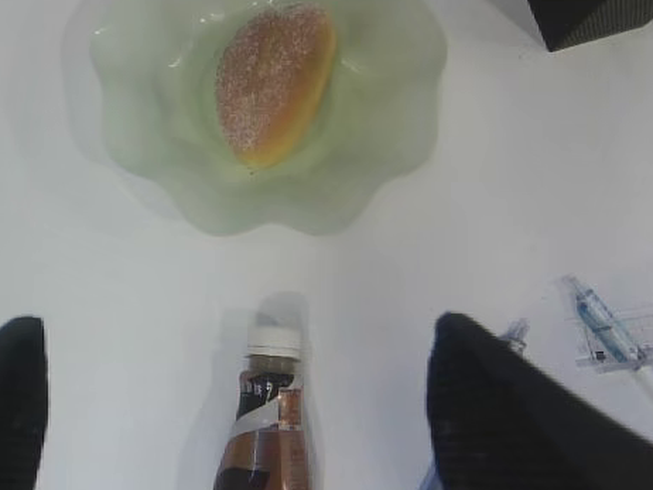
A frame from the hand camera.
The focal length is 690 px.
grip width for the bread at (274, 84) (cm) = 6.8
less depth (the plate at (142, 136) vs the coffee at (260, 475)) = coffee
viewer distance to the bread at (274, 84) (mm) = 413
